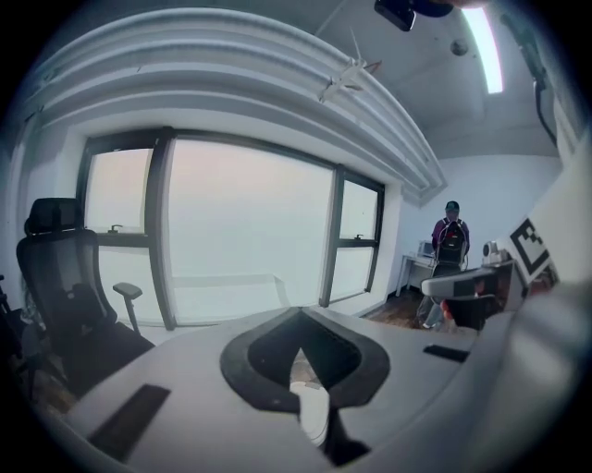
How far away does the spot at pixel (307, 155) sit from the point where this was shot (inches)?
50.5
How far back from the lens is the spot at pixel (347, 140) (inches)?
44.4
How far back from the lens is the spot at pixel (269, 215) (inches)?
49.8
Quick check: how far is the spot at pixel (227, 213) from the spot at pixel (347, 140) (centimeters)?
129.2
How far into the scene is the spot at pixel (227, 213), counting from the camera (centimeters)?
109.2
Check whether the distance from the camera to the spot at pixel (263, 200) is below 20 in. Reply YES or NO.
NO
